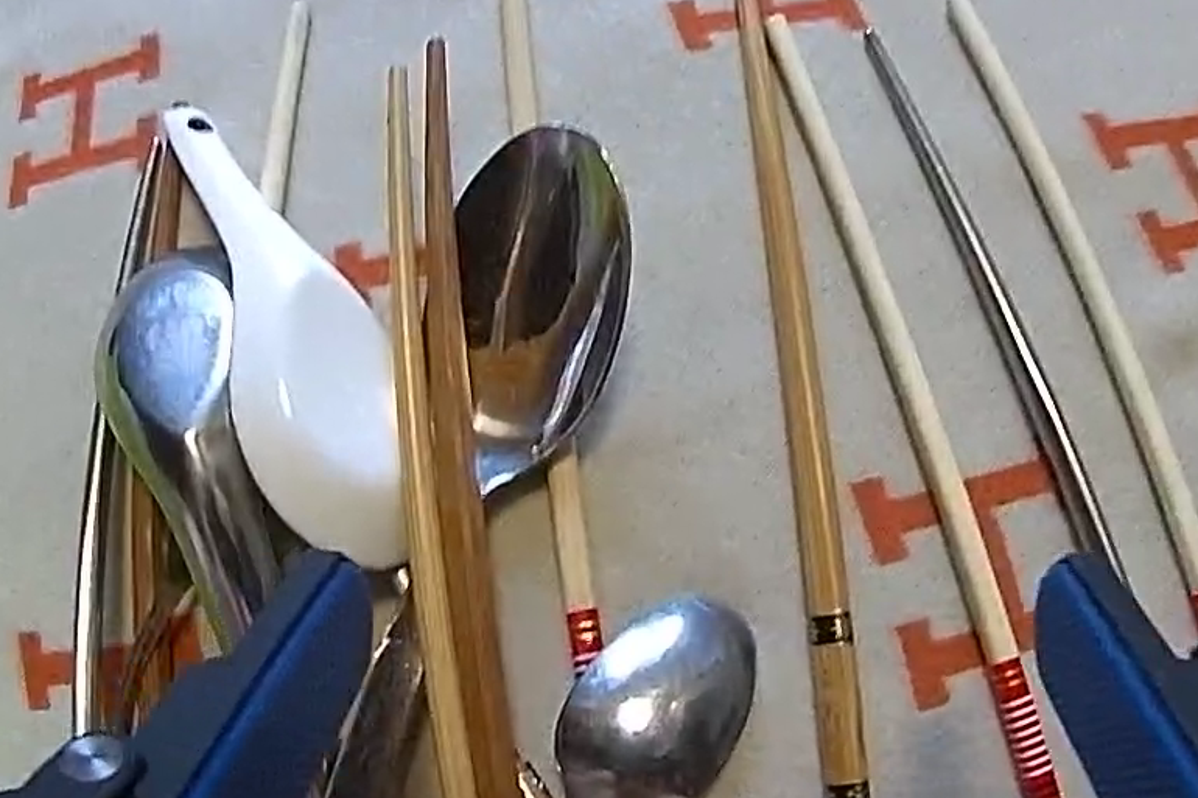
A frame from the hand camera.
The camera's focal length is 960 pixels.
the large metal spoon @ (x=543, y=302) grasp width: 3 centimeters.
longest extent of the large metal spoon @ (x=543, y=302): 6 centimeters.
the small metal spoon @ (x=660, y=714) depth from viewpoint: 15 centimeters.
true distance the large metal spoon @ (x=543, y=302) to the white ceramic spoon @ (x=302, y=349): 4 centimeters.
